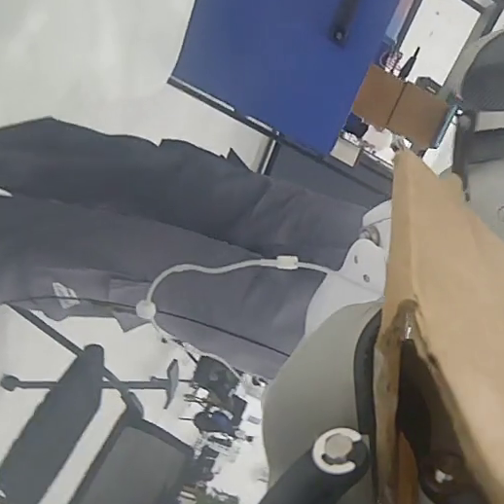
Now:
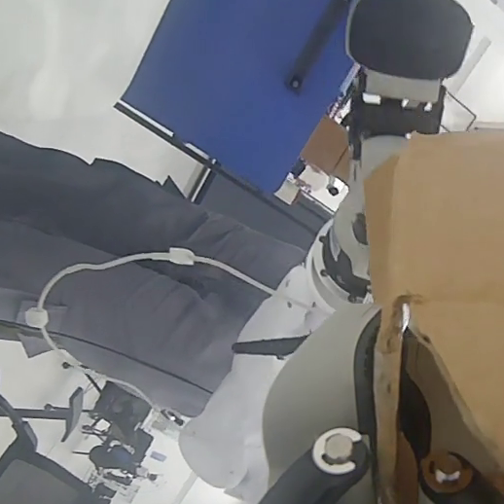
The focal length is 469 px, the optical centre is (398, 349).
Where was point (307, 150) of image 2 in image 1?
[358, 103]
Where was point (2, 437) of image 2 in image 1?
[113, 407]
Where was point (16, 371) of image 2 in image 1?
[118, 347]
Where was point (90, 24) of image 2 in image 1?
[131, 2]
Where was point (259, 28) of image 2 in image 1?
out of view
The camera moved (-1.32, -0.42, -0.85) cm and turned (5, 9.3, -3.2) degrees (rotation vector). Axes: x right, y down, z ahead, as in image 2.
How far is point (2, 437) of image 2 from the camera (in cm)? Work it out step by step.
Match in image 1: (113, 407)
Lens distortion: too large to triangulate
Estimated depth ~ 185.8 cm
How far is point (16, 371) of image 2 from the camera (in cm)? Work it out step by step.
Match in image 1: (118, 347)
Lens distortion: too large to triangulate
Estimated depth ~ 197.7 cm
